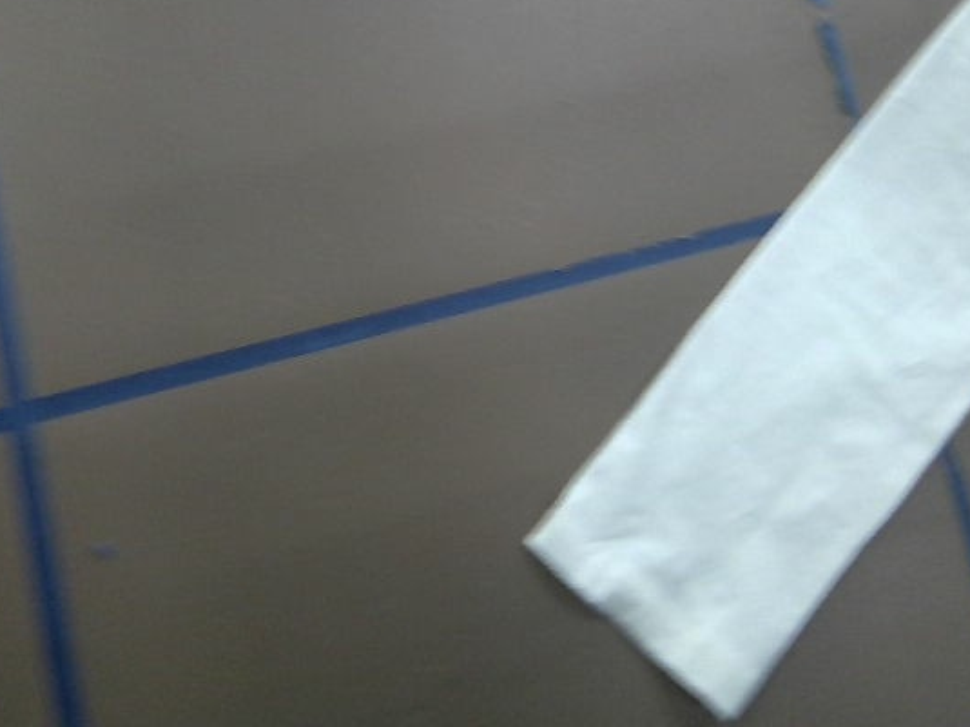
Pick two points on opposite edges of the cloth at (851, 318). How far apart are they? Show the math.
Actual span ~ 12.9 cm
Edges: (760, 246), (967, 410)
Apparent span = sqrt((967 - 760)**2 + (410 - 246)**2) = 264 px
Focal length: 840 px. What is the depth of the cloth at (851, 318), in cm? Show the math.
Depth = focal length * actual span / apparent span = 840 * 12.9 / 264 = 41.0 cm
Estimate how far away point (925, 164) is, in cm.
42.3
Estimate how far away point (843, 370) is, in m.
0.398
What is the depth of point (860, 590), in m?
0.387
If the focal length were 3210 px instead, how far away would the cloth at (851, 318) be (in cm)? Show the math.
Depth = focal length * actual span / apparent span = 3210 * 12.9 / 264 = 156.9 cm
